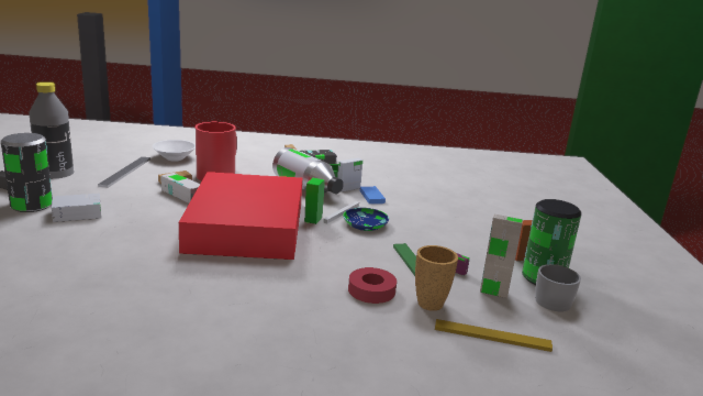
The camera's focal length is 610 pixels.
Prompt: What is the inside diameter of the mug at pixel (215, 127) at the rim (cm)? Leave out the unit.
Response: 7

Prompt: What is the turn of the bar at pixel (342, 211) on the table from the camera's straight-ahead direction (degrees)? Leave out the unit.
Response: 31

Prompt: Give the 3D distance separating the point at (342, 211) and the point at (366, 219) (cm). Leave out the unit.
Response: 5

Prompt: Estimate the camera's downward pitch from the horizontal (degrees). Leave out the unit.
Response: 22

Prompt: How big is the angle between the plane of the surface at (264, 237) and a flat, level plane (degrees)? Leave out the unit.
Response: 90

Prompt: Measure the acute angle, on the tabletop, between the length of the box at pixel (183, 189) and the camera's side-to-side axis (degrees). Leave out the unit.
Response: 39

